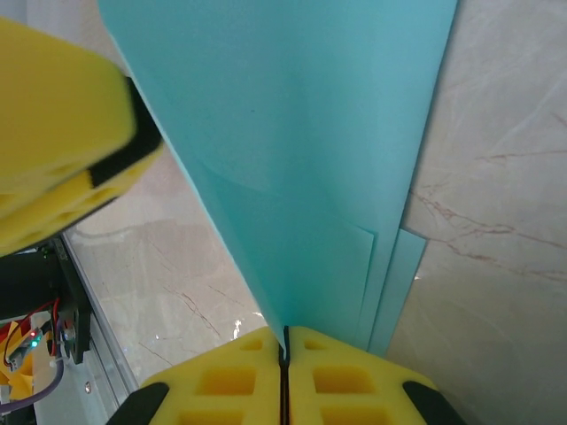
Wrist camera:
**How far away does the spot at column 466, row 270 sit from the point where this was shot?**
around 6.4 centimetres

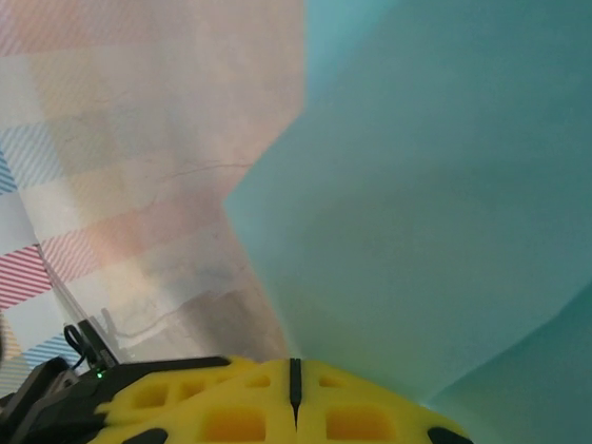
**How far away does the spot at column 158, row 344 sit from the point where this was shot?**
around 25.3 centimetres

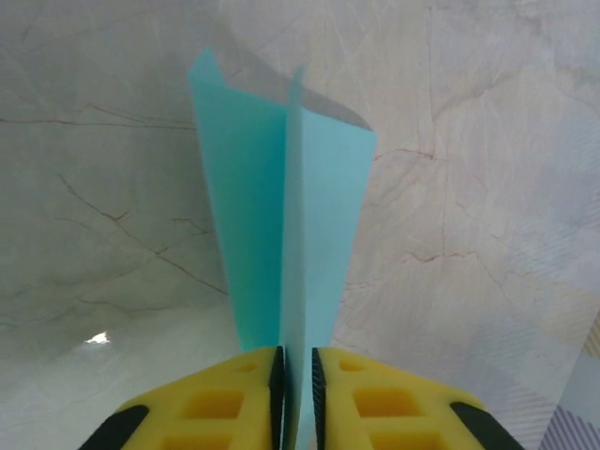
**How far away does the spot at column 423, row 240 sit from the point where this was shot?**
around 17.7 centimetres

